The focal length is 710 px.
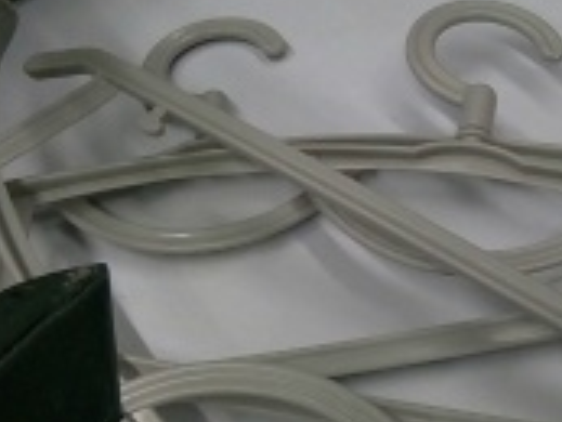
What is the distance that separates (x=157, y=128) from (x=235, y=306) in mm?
96

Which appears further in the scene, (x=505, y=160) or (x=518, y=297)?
(x=505, y=160)

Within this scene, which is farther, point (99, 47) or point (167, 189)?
point (99, 47)

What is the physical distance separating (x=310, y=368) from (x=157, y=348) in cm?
5.5

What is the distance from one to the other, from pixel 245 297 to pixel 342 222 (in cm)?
4.5

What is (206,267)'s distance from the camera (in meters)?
0.260

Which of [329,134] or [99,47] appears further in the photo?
[99,47]

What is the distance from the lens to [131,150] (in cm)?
30.3

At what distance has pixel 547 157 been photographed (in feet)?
0.835

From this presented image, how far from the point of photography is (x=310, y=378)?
0.710 feet

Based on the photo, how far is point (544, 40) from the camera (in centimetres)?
30.3

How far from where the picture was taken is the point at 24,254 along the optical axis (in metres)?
0.268

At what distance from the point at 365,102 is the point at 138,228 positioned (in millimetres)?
107

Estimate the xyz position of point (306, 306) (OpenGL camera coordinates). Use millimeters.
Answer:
(10, -33, -243)

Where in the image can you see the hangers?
(433, 235)

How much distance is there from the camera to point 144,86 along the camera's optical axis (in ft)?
1.035

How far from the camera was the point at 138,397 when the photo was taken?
0.731ft

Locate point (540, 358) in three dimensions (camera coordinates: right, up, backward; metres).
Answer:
(0.083, -0.047, -0.216)
